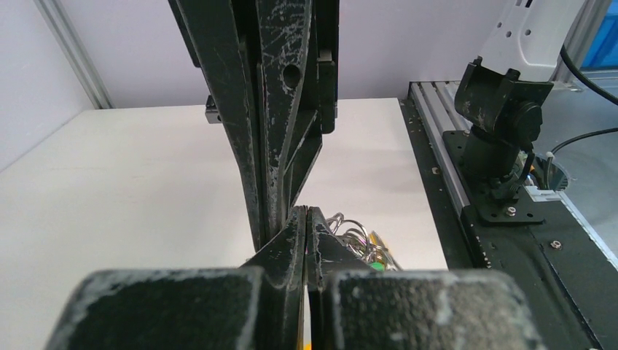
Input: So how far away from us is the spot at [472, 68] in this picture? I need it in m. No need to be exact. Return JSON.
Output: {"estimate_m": 0.36}
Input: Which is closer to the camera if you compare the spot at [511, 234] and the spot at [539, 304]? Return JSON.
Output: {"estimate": "spot at [539, 304]"}
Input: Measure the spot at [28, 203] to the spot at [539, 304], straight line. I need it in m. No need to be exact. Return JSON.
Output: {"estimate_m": 0.66}
